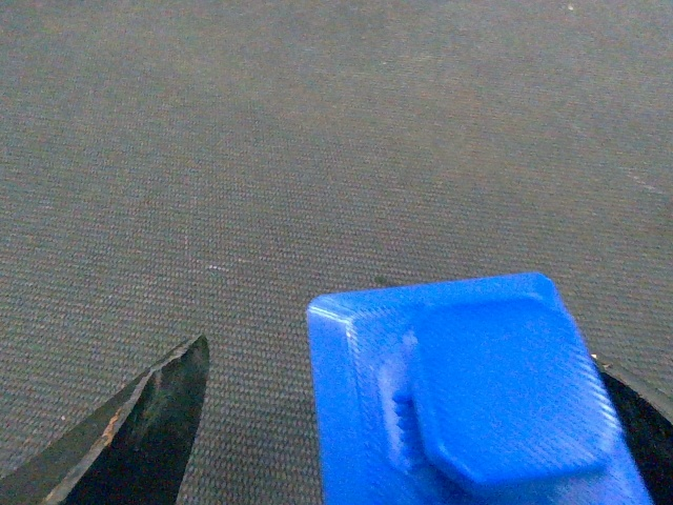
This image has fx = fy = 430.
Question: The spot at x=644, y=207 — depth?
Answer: approx. 182 millimetres

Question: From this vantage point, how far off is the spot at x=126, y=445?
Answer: approx. 71 millimetres

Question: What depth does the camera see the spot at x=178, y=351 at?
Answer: approx. 92 millimetres

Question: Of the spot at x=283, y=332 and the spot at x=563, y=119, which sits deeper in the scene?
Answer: the spot at x=563, y=119

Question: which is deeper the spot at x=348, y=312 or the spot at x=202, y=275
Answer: the spot at x=202, y=275

